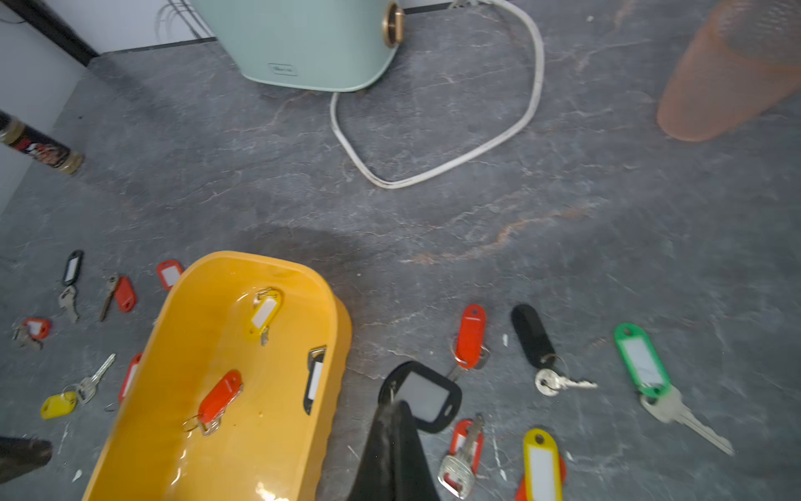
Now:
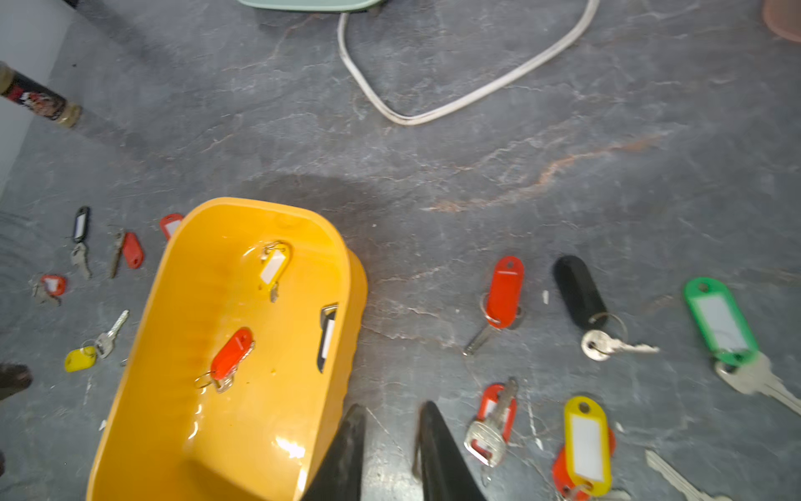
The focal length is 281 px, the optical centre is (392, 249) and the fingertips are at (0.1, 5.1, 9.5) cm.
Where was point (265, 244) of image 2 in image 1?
[258, 290]
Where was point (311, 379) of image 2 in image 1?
[297, 419]
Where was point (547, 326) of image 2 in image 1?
[507, 365]
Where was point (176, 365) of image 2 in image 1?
[167, 411]
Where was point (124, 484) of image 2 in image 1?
out of view
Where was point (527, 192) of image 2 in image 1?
[488, 249]
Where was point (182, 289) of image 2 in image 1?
[177, 334]
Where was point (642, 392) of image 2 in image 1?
[585, 423]
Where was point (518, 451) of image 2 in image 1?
[485, 482]
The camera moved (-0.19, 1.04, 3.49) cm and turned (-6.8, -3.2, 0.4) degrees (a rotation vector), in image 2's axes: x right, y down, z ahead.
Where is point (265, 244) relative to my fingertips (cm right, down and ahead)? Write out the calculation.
Match in image 1: (258, 290)
Lens distortion: small
Without the rotation = (258, 290) rotated by (6.8, 3.2, -0.4) degrees = (278, 257)
Shift in x = 278 - 265 = 13 px
Pixels from centre = 278 - 392 = -114 px
Depth = (focal length · move right - pixels from centre · move ahead) / shift = (281 · (-0.19) - (-114) · 3.49) / 13 = (-53.39 - (-397.86)) / 13 = 344.47 / 13 = 26.5 cm
Right of the camera = (x - centre x) · depth / focal length = (265 - 392) · 26.5 / 281 = -12.0 cm
Down from the camera = (y - centre y) · depth / focal length = (244 - 249) · 26.5 / 281 = -0.5 cm
From the fingertips = (right, down, depth) - fingertips = (-12.0, -0.5, 26.5) - (0.1, 5.1, 9.5) = (-12.1, -5.6, 17.0) cm
Would the fingertips close on that exact spot? no
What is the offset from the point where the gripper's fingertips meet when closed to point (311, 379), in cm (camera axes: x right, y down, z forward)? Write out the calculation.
Match in image 1: (297, 419)
Lens distortion: small
Without the rotation = (297, 419) rotated by (6.8, 3.2, -0.4) degrees = (320, 375)
Shift in x = 320 - 311 = 9 px, too small to triangulate
Estimated depth ≈ 23.3 cm
Right of the camera ≈ -6.7 cm
Down from the camera ≈ 10.1 cm
From the fingertips = (right, down, depth) - fingertips = (-6.7, 10.1, 23.3) - (0.1, 5.1, 9.5) = (-6.8, 5.0, 13.8) cm
Would the fingertips close on that exact spot? no
